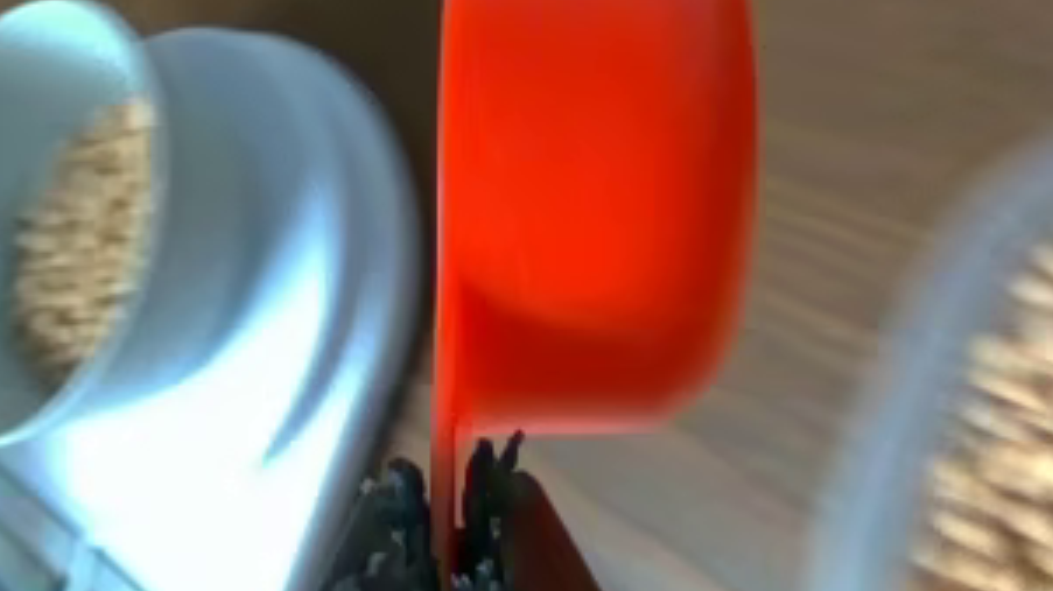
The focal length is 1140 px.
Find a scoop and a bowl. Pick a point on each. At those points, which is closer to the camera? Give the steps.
Scoop: pixel (596, 64), depth ≈ 9.2 cm
Bowl: pixel (54, 64), depth ≈ 32.9 cm
Depths: 9.2 < 32.9
Answer: scoop
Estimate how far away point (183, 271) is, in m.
0.278
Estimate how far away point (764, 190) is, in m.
0.265
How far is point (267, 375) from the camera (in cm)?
29.5
